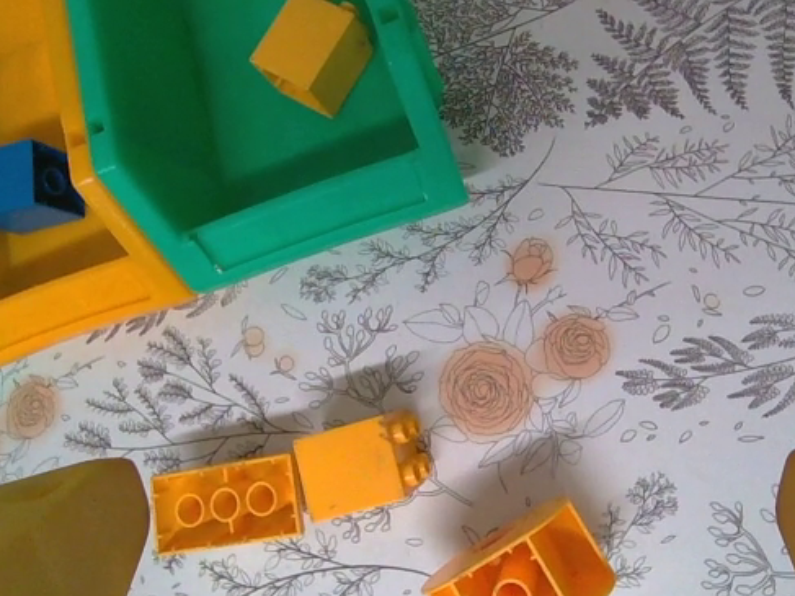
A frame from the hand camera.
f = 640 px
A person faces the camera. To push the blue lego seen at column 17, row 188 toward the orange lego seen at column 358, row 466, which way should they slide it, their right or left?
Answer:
left
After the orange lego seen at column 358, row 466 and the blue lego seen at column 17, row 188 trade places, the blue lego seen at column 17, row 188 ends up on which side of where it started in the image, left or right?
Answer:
right
